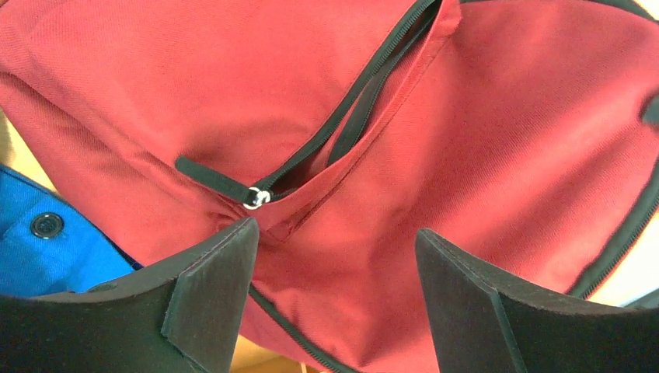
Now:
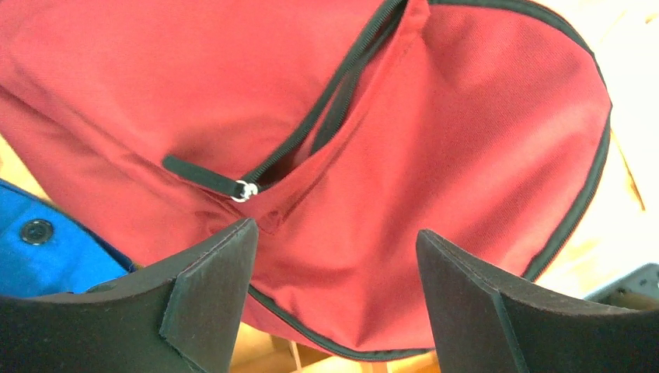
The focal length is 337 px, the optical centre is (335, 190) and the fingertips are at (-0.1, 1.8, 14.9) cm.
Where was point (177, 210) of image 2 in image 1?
[188, 210]
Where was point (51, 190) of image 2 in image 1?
[62, 184]
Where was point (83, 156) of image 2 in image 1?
[96, 152]
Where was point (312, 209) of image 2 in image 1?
[326, 218]
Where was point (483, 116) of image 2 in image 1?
[523, 110]
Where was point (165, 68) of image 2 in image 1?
[182, 67]
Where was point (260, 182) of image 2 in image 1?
[274, 189]
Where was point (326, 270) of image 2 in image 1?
[336, 278]
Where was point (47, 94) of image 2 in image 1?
[62, 88]
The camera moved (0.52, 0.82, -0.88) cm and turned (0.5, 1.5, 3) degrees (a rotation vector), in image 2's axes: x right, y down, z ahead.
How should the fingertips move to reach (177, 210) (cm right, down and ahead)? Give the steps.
Match in image 1: (188, 210)
Lens distortion: small, but the point shifts too little to triangulate reliably
Depth by eye ~ 23.4 cm
Right of the camera = (x - centre x) * depth / focal length = (177 - 335) * 23.4 / 337 = -11.0 cm
Down from the camera = (y - centre y) * depth / focal length = (210 - 190) * 23.4 / 337 = 1.4 cm
Offset = (right, down, depth) - fingertips = (-11.0, 1.4, 23.4) - (-0.1, 1.8, 14.9) = (-10.9, -0.4, 8.5) cm
Between the fingers? no
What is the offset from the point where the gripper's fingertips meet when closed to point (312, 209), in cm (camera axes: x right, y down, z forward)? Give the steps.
Match in image 1: (326, 218)
Lens distortion: small
Corrected for the turn = (326, 218) rotated by (-0.5, -1.5, -3) degrees = (319, 222)
Shift in y = 222 - 209 = 13 px
Pixels from centre = 222 - 190 = 32 px
Depth = (focal length * move down - pixels from centre * move ahead) / shift = (337 * 0.82 - 32 * (-0.88)) / 13 = (276.34 - (-28.16)) / 13 = 304.5 / 13 = 23.4 cm
Right of the camera = (x - centre x) * depth / focal length = (312 - 335) * 23.4 / 337 = -1.6 cm
Down from the camera = (y - centre y) * depth / focal length = (209 - 190) * 23.4 / 337 = 1.3 cm
Offset = (right, down, depth) - fingertips = (-1.6, 1.3, 23.4) - (-0.1, 1.8, 14.9) = (-1.5, -0.5, 8.5) cm
Between the fingers? no
